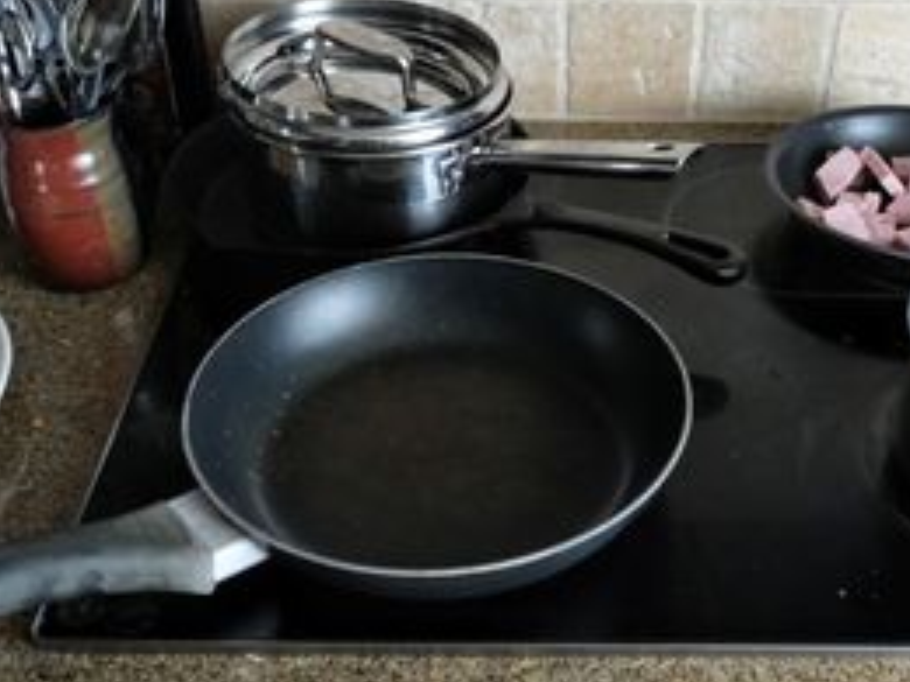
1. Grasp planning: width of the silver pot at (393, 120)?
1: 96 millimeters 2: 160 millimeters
2: 160 millimeters
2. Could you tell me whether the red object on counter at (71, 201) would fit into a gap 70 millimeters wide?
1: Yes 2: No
2: No
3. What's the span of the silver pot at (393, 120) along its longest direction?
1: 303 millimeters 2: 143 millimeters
1: 303 millimeters
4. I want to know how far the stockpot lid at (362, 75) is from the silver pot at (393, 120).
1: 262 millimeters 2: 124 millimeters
2: 124 millimeters
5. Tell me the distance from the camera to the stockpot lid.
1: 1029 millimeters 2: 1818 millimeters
1: 1029 millimeters
